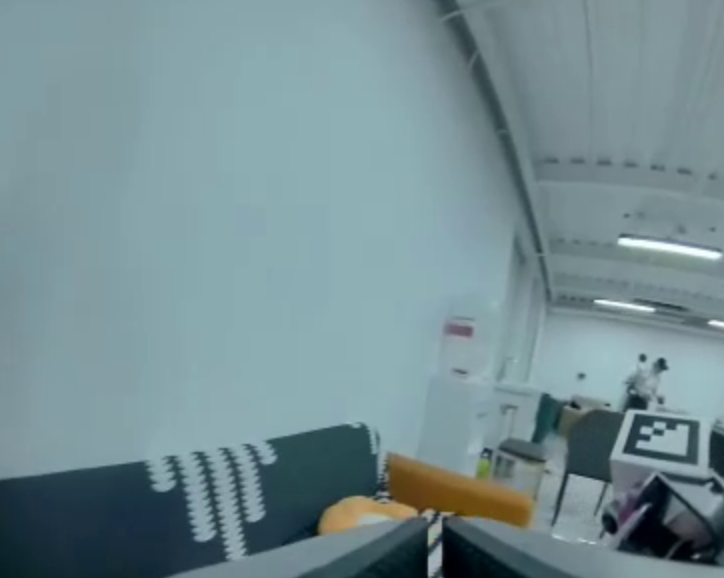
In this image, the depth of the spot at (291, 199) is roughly 84 cm.
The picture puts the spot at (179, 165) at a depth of 62 cm.
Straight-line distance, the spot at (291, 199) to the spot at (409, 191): 61 cm.
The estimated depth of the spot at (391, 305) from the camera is 122 cm.
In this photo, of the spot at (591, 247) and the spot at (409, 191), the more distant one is the spot at (591, 247).
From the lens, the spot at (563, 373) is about 424 cm away.
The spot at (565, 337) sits 441 cm from the camera.
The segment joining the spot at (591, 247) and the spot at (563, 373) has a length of 221 cm.
